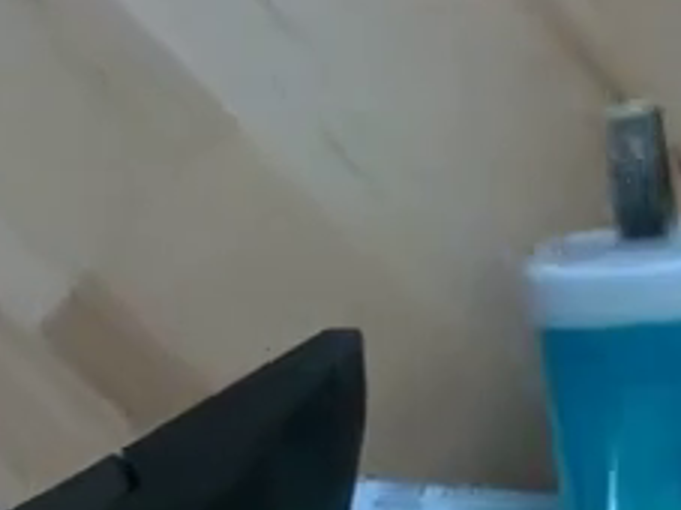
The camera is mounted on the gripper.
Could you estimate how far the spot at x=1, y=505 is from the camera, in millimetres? 166 millimetres
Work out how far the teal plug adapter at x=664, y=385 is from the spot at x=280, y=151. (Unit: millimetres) 64 millimetres
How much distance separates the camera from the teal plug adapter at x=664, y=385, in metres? 0.108 metres
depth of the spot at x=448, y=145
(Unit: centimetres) 13.7 centimetres
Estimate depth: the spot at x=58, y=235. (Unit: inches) 6.1 inches
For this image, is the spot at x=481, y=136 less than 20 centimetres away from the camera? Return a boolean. true
